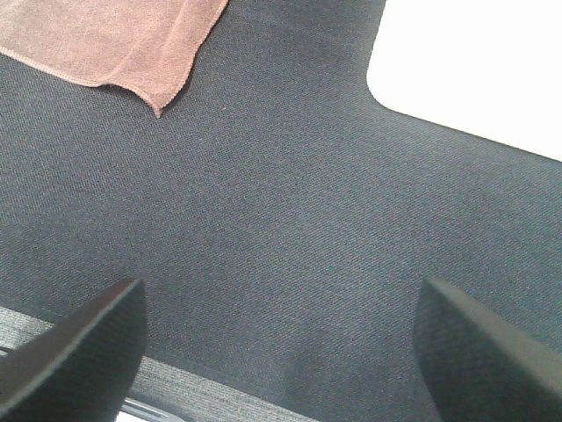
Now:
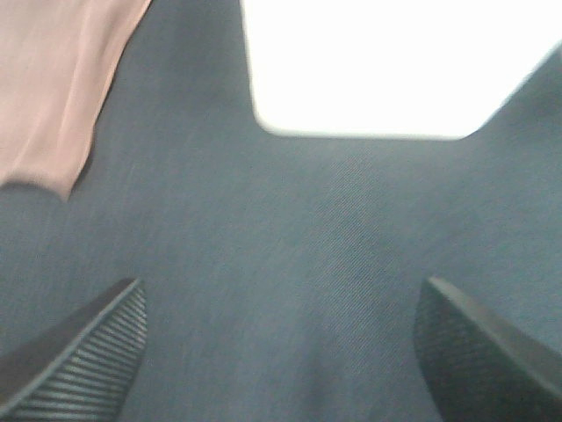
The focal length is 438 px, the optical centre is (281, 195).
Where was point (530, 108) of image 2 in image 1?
out of view
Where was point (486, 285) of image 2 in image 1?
out of view
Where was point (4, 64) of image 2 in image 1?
out of view
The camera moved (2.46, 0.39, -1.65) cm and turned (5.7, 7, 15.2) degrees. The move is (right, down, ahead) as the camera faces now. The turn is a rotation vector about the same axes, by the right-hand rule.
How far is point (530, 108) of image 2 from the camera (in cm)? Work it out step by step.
Match in image 1: out of view, so can't triangulate
Depth ≈ 41.7 cm
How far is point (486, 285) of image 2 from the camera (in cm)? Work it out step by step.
Match in image 1: out of view, so can't triangulate
Depth ≈ 32.6 cm
